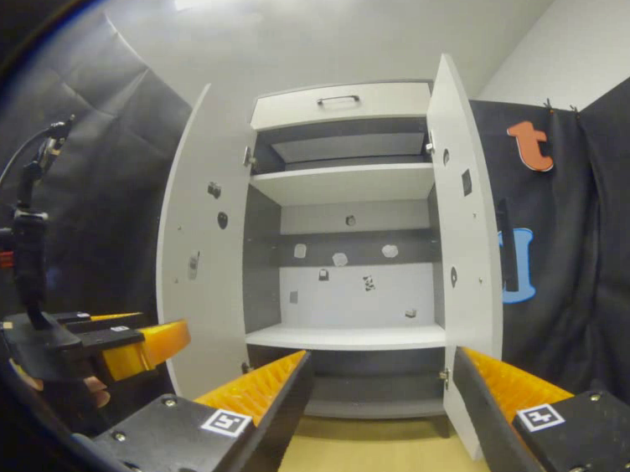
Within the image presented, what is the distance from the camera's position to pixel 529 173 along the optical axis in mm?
794

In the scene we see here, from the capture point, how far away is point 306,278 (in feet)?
2.90

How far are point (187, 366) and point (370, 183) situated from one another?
63.8 centimetres

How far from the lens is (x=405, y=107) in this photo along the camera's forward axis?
603 millimetres

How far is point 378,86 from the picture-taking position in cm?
63.8

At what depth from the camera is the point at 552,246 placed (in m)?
0.71

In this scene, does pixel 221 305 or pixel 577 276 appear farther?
pixel 577 276

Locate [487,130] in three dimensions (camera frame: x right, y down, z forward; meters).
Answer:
(0.705, -0.532, 0.895)

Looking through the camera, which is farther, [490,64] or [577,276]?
[490,64]

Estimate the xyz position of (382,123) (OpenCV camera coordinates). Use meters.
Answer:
(0.163, -0.341, 0.638)

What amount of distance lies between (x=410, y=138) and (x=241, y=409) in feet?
2.63

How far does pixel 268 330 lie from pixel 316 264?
29.4cm

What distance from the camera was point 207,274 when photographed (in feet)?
1.61

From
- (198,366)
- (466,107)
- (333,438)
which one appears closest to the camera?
(466,107)

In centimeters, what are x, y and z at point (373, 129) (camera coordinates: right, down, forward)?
(14.6, -33.5, 67.4)

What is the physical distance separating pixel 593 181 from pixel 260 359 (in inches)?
57.67

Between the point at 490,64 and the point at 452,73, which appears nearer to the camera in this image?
the point at 452,73

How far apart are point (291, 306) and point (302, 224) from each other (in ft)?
1.03

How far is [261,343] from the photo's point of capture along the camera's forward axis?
58.1 centimetres

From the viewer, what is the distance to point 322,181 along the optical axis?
68.4 centimetres

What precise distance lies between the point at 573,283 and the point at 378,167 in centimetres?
90.3

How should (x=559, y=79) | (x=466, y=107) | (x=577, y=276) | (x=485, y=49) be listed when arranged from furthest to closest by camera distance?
(x=485, y=49)
(x=559, y=79)
(x=577, y=276)
(x=466, y=107)

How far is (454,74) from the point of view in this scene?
0.34 meters
